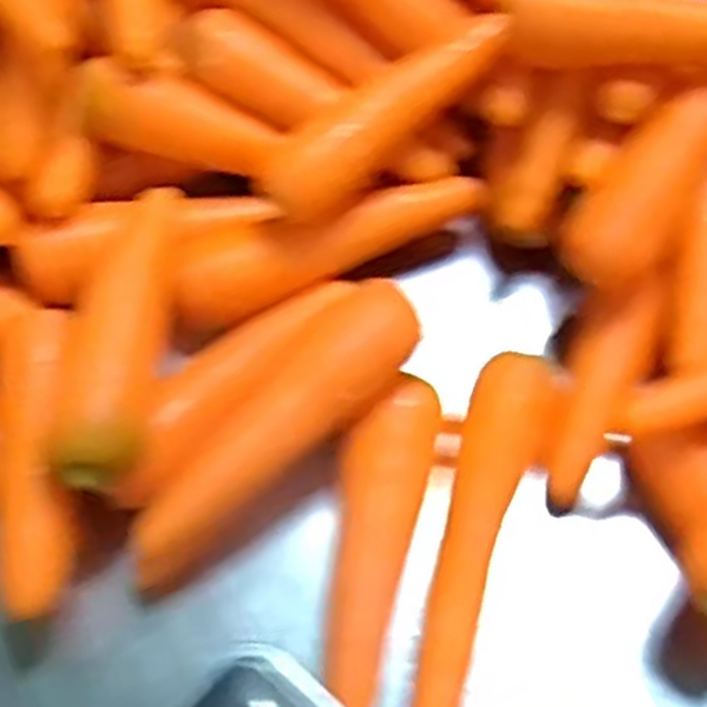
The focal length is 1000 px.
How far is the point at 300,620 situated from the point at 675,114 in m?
0.318

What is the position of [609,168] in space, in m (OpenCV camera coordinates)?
(0.134, -0.097, 0.512)

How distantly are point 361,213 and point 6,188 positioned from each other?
19.0 centimetres

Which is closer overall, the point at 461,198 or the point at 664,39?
the point at 664,39

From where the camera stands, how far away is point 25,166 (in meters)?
0.537

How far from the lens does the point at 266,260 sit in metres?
0.524

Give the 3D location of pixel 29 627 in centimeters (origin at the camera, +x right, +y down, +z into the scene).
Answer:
(-15.1, 12.8, 48.6)

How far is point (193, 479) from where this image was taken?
463mm

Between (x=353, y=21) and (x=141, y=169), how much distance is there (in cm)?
14.8

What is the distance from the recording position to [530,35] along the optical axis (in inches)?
19.91

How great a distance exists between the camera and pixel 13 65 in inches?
20.98

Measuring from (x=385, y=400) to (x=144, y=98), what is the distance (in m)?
0.216

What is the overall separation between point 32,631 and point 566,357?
11.88 inches

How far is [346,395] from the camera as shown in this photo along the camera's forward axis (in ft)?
1.584

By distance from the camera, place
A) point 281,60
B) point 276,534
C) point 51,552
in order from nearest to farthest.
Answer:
point 51,552, point 276,534, point 281,60

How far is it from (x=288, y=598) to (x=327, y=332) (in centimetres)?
13.0

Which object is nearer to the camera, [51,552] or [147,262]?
[51,552]

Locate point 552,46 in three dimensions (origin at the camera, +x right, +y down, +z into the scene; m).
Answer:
(0.103, -0.160, 0.505)

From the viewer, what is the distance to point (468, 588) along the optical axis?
0.480 metres

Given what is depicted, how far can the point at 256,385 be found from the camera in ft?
1.558

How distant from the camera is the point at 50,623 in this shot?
0.492 meters

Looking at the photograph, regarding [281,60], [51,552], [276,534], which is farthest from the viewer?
[281,60]

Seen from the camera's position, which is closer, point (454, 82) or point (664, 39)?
point (664, 39)
